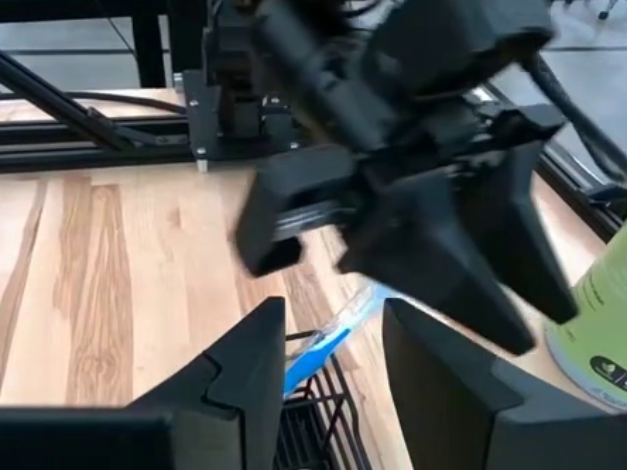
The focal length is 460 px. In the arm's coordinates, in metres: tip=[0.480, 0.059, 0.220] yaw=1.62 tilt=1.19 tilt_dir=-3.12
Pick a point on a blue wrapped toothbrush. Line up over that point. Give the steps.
Blue wrapped toothbrush: at (325, 340)
Where the gripper would land: below the picture
Gap right in the picture ≈ 0.018 m
Gap up in the picture ≈ 0.080 m
Picture right, in the arm's axes = (cos(yaw), sin(yaw)) = (cos(1.62), sin(1.62)) = (-0.049, 0.999)
Picture up, in the arm's axes = (-sin(yaw), cos(yaw)) = (-0.999, -0.049)
Move = gap right · picture right + gap up · picture up = 0.018 · (-0.049, 0.999) + 0.080 · (-0.999, -0.049) = (-0.081, 0.014) m
Target = tip + move = (0.480, 0.059) + (-0.081, 0.014) = (0.399, 0.073) m
Length of the move = √((-0.081)² + 0.014²) = 0.082 m
Lined up already (within 0.02 m)? 0.082 ≥ 0.02, so no
